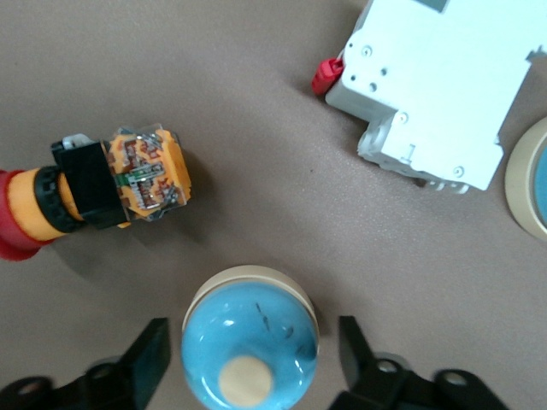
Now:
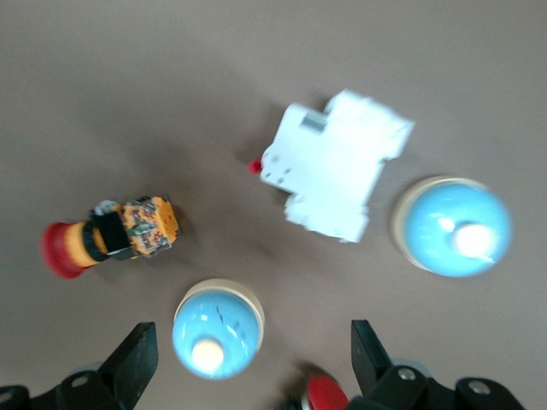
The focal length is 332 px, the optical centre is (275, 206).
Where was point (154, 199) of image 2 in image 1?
[159, 129]
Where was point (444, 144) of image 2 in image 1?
out of view
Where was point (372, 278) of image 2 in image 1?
[472, 261]
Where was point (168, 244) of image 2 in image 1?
[182, 200]
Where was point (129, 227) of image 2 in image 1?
[119, 171]
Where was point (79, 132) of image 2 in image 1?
[44, 37]
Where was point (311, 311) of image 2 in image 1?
[385, 313]
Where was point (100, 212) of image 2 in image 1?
[71, 145]
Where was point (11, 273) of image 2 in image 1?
out of view
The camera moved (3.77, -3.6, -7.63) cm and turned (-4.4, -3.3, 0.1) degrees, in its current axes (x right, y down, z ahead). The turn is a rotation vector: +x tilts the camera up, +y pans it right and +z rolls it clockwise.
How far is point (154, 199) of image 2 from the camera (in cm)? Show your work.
In image 1: (159, 129)
Lens distortion: small
With the camera's turn undone = (159, 129) rotated by (4.4, 3.3, -0.1) degrees = (178, 103)
Disparity in y = 103 - 199 = -96 px
Pixels from centre = 103 - 206 = -103 px
Depth = (focal length · move down - pixels from centre · move ahead) / disparity = (332 · (-3.6) - (-103) · (-7.63)) / (-96) = (-1195.2 - 785.89) / (-96) = -1981.09 / (-96) = 20.6 cm
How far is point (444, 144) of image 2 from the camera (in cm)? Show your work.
In image 1: out of view, so can't triangulate
Estimated depth ≈ 21.3 cm
